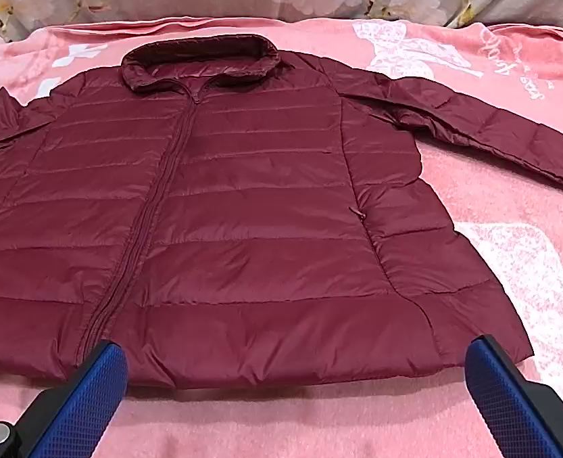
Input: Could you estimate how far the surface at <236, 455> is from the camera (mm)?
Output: about 190 millimeters
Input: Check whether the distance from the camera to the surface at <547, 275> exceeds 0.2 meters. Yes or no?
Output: yes
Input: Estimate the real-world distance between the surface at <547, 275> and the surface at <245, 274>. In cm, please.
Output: about 22.8 centimeters
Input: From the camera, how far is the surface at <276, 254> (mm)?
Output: about 272 millimeters
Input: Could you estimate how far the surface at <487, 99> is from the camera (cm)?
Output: about 53.7 centimeters
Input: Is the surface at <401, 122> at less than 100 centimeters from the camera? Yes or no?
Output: yes
